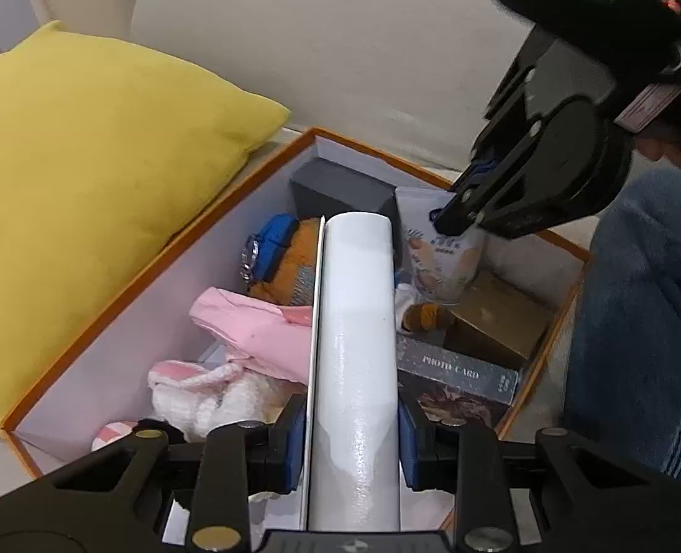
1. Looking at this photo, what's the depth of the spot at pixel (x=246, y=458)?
94 millimetres
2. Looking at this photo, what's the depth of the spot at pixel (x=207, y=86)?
463 millimetres
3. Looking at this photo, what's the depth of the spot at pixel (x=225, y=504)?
69 millimetres
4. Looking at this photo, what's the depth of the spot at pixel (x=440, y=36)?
420 millimetres
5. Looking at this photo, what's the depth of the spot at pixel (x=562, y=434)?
89 millimetres
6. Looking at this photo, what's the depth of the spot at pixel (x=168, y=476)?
86 millimetres
